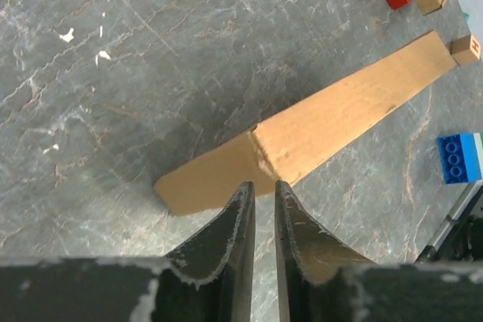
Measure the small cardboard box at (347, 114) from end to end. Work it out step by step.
Real span ≈ 23.4 cm
Edge pixels: (172, 211), (451, 57)
Span in the image = sqrt((451 - 172)^2 + (211 - 57)^2) = 319 px
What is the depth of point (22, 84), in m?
0.231
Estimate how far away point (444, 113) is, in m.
0.532
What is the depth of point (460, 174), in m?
0.489
